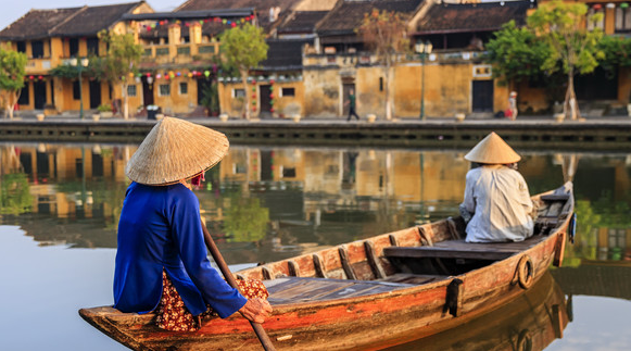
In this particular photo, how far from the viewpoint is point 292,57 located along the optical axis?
105ft

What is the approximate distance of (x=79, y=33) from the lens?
36064 millimetres

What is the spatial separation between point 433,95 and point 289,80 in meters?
5.88

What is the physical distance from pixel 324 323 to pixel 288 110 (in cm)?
2770

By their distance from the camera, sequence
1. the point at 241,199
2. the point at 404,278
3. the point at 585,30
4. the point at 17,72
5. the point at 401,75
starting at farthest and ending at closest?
1. the point at 17,72
2. the point at 401,75
3. the point at 585,30
4. the point at 241,199
5. the point at 404,278

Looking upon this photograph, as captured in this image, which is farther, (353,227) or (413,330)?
(353,227)

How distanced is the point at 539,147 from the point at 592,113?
7425 mm

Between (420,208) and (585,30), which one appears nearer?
(420,208)

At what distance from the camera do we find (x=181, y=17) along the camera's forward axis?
35.0 m

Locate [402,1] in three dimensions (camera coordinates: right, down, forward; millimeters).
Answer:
(3354, -6702, 31280)

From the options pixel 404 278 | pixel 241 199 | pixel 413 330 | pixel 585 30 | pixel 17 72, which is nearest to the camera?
pixel 413 330

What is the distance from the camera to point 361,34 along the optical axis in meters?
30.4

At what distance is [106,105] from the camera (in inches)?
1401

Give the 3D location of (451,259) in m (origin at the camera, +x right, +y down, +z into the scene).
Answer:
(1.05, 0.65, 6.25)

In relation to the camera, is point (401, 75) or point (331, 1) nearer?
point (401, 75)

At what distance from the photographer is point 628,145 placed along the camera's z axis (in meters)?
20.4

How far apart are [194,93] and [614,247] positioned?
89.7 ft

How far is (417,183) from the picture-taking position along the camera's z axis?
540 inches

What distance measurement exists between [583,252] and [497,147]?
1930 millimetres

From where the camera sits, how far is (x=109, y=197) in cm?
1239

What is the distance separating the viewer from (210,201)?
11.8 metres

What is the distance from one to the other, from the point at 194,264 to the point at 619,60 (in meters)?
24.7

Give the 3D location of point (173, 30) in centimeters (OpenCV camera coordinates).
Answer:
(-590, -599, 3392)
